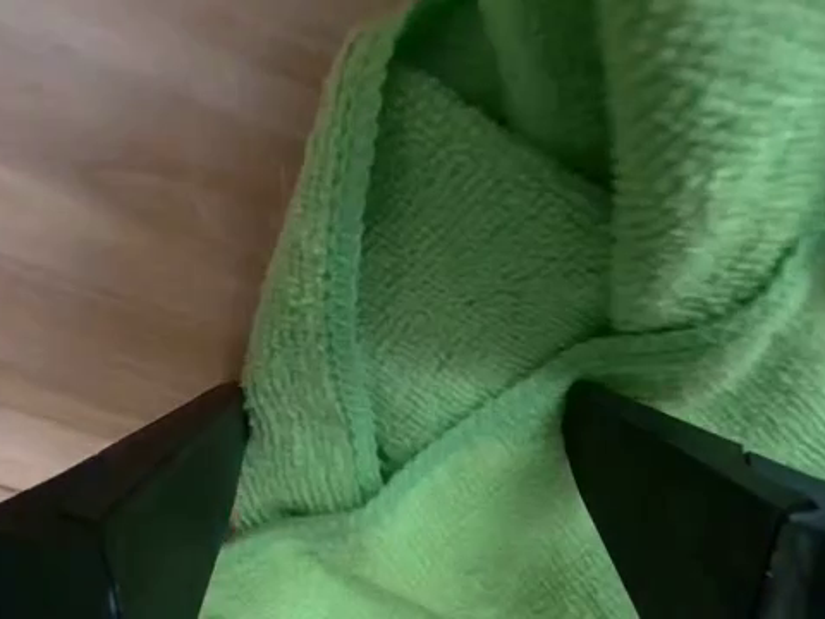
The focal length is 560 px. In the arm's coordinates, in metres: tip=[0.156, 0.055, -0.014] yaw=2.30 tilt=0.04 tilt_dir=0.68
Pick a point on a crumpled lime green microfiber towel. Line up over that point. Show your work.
Crumpled lime green microfiber towel: pixel (485, 310)
Where the gripper would land: (411, 405)
Offset right in the image ≈ 0.012 m
Offset up in the image ≈ 0.022 m
Image right, in the arm's axes = (cos(yaw), sin(yaw)) = (cos(2.30), sin(2.30)) = (-0.666, 0.746)
Image up, in the arm's axes = (-sin(yaw), cos(yaw)) = (-0.746, -0.666)
Move = offset right × image right + offset up × image up = 0.012 × (-0.666, 0.746) + 0.022 × (-0.746, -0.666) = (-0.024, -0.006) m
New position = tip + move = (0.156, 0.055) + (-0.024, -0.006) = (0.132, 0.049) m
Distance to move = √((-0.024)² + (-0.006)²) = 0.025 m
Lined up to begin with (within 0.02 m)? 0.025 ≥ 0.02, so no
